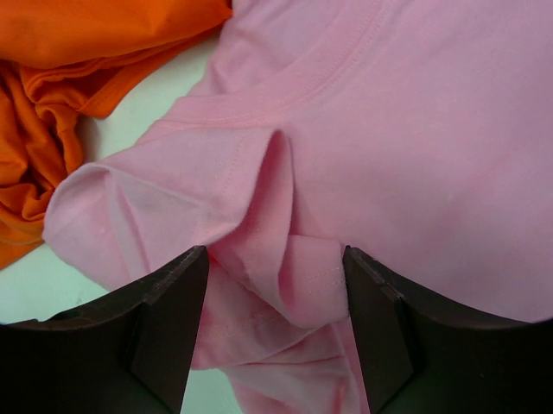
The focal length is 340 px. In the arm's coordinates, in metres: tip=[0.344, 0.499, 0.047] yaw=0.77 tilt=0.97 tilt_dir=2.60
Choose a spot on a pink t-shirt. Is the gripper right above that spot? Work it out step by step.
Pink t-shirt: pixel (284, 250)
Spot straight below the gripper: (275, 252)
Error right in the image ≈ 0.001 m
Error up in the image ≈ 0.001 m
Image right, in the arm's axes = (cos(yaw), sin(yaw)) = (cos(0.77), sin(0.77)) = (0.718, 0.696)
Image up, in the arm's axes = (-sin(yaw), cos(yaw)) = (-0.696, 0.718)
Move = error right · image right + error up · image up = 0.001 · (0.718, 0.696) + 0.001 · (-0.696, 0.718) = (0.000, 0.001) m
Target = tip + move = (0.344, 0.499) + (0.000, 0.001) = (0.344, 0.500) m
Distance to move = √(0.000² + 0.001²) = 0.001 m
Lined up (within 0.02 m)? 0.001 < 0.02, so yes
